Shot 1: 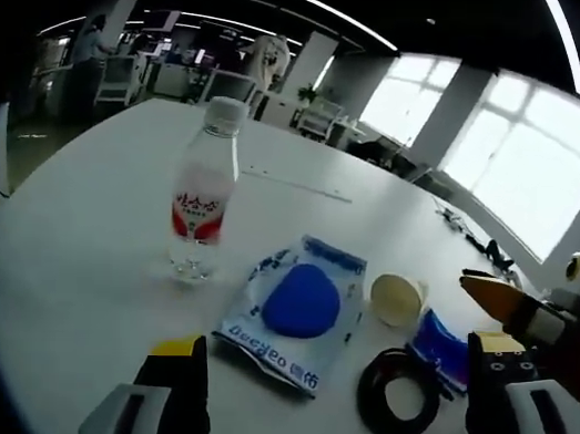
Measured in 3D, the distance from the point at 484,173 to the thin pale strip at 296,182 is 248.5 centimetres.
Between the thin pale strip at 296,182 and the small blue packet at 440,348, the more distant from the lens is the thin pale strip.
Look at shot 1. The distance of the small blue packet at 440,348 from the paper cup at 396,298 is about 10.4 centimetres.
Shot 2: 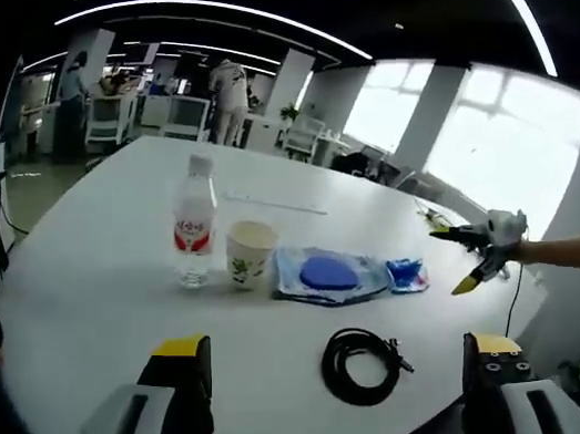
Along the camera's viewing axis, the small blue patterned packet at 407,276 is 45.1 centimetres out.
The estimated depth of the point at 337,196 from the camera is 86.1 centimetres.
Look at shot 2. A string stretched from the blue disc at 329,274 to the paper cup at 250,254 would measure 16.4 centimetres.
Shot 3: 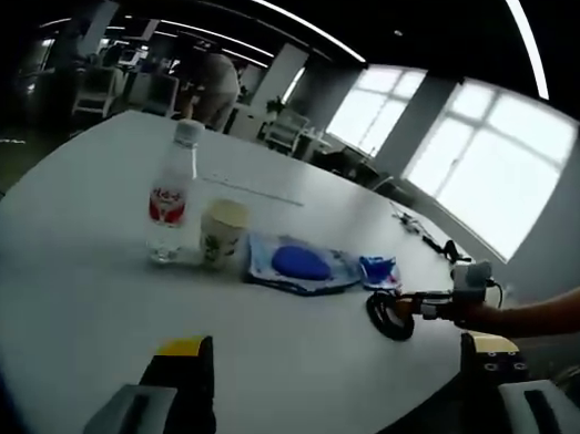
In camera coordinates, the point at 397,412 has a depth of 18.9 centimetres.
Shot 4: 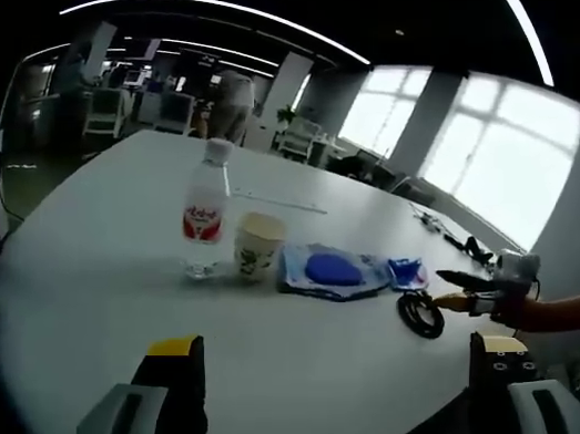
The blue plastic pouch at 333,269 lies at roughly 39.5 centimetres from the camera.
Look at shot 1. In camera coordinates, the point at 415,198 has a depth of 100.9 centimetres.
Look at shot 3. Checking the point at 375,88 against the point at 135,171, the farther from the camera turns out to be the point at 375,88.
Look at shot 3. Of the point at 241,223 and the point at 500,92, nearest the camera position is the point at 241,223.
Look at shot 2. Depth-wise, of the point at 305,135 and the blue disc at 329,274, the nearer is the blue disc at 329,274.
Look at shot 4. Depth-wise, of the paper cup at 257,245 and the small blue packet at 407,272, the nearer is the paper cup.
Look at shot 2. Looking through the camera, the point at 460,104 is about 211.3 centimetres away.
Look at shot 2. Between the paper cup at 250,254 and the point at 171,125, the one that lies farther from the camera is the point at 171,125.
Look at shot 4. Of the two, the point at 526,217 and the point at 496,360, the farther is the point at 526,217.
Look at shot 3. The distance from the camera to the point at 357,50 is 353.0 centimetres.
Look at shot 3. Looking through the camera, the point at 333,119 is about 427.6 centimetres away.
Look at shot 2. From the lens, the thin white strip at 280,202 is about 65.1 centimetres away.
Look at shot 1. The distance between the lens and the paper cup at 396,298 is 26.1 centimetres.
